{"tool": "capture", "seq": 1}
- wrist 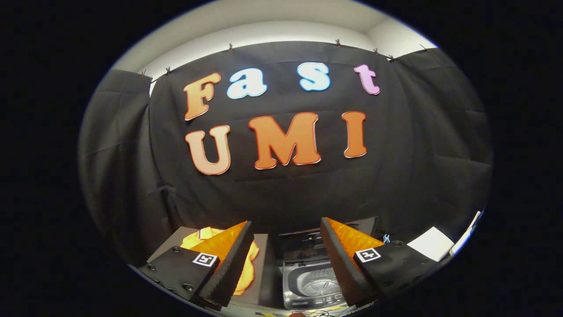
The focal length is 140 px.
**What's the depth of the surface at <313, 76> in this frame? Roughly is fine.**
0.69 meters

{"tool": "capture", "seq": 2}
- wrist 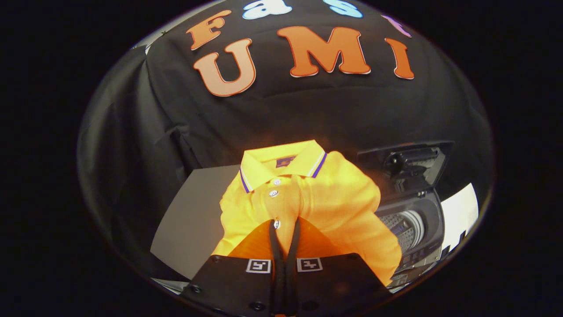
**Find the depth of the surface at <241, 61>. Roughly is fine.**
0.44 meters

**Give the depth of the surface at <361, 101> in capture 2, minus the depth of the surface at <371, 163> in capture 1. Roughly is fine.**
-0.26 meters

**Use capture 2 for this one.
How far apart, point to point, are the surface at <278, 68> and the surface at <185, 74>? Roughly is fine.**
0.51 meters

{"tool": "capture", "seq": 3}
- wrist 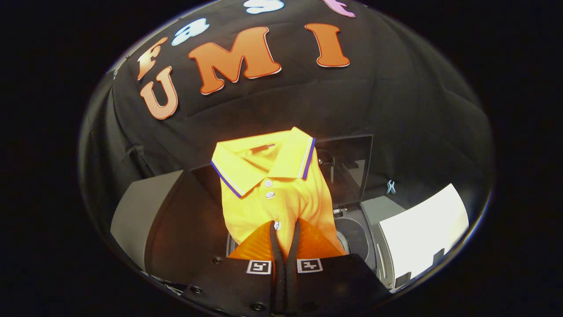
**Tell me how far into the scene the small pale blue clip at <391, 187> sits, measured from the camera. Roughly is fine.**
0.91 meters

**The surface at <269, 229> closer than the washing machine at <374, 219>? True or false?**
true

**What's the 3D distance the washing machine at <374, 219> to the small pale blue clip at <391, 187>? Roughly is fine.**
0.34 meters

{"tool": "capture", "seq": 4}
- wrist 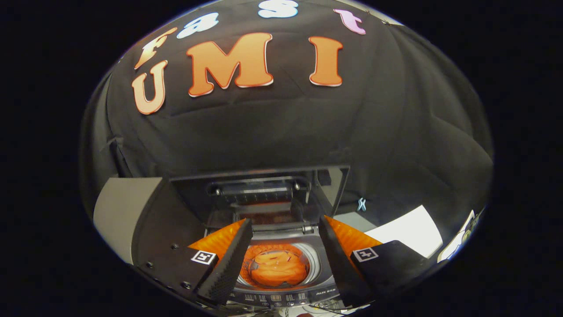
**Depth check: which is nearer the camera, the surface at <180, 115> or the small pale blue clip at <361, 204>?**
the surface at <180, 115>

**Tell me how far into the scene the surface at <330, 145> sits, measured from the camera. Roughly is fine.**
0.71 meters

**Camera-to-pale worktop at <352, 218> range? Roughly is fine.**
1.08 meters

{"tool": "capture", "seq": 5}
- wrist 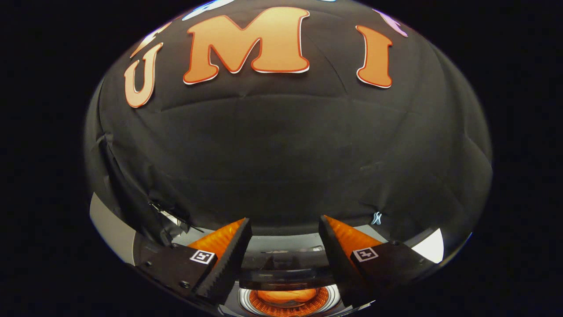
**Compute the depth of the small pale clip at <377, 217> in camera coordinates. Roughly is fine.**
0.87 meters

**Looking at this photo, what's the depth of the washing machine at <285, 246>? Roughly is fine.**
0.72 meters

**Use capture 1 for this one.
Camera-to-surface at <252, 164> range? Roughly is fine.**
0.76 meters

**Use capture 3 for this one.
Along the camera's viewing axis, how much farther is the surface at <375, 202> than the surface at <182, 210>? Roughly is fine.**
0.77 meters

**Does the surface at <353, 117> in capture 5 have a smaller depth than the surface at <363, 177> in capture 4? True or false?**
true

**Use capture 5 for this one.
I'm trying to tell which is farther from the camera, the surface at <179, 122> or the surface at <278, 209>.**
the surface at <278, 209>

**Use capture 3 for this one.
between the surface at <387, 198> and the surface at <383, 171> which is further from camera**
the surface at <387, 198>

